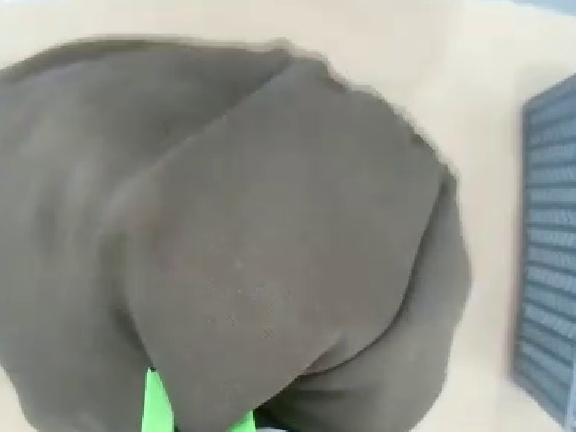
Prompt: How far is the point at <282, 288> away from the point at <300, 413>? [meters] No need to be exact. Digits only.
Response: 0.04

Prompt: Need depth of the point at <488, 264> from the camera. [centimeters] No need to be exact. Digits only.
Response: 48

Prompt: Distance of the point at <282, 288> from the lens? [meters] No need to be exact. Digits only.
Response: 0.13

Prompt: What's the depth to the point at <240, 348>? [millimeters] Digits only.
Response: 118

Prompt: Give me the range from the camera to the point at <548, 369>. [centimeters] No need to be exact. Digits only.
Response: 42

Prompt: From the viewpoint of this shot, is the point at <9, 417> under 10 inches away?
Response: no

